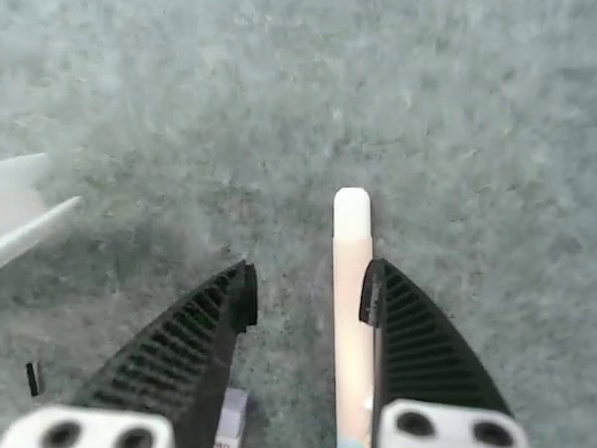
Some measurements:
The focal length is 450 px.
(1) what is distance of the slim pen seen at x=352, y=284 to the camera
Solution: roughly 138 mm
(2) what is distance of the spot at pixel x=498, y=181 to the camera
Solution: roughly 134 mm
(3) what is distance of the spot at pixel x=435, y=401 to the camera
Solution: roughly 83 mm
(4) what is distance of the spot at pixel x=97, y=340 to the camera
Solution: roughly 156 mm
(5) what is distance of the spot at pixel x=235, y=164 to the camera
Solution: roughly 145 mm
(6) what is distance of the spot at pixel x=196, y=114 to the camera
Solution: roughly 145 mm
